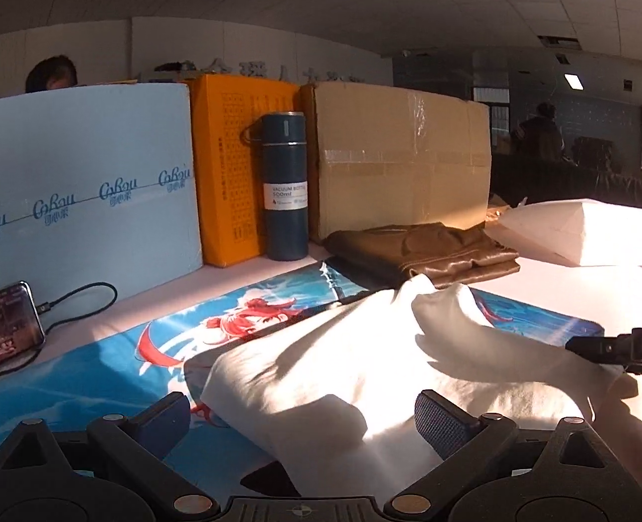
**Question:** Give the depth of the surface at <262, 147> relative to the camera.
A) 28 cm
B) 98 cm
C) 52 cm
**Answer:** C

**Question:** Figure out whether the cardboard box @ <402, 156> or the white paper bag @ <586, 234> is nearer the camera.
A) the white paper bag
B) the cardboard box
**Answer:** A

**Question:** What's the range from the camera to the folded brown garment @ <427, 254>?
A) 202 cm
B) 97 cm
C) 46 cm
**Answer:** C

**Question:** Give me the direct distance from the light blue board @ <53, 196> to the blue printed mat @ <103, 376>.
A) 14 cm
B) 22 cm
**Answer:** B

**Question:** Of the two, the surface at <419, 82> and the surface at <153, 64>, which is closest to the camera?
A) the surface at <153, 64>
B) the surface at <419, 82>
**Answer:** A

**Question:** I'm wondering how far the white garment @ <352, 376> is from the dark vacuum bottle @ <285, 186>.
A) 76 cm
B) 17 cm
C) 36 cm
**Answer:** C

**Question:** Guess how far the blue printed mat @ <103, 376> is from the lens.
A) 27 cm
B) 16 cm
**Answer:** A

**Question:** Need to know if the orange box @ <228, 166> is further from the camera than the white garment @ <352, 376>.
A) No
B) Yes
**Answer:** B

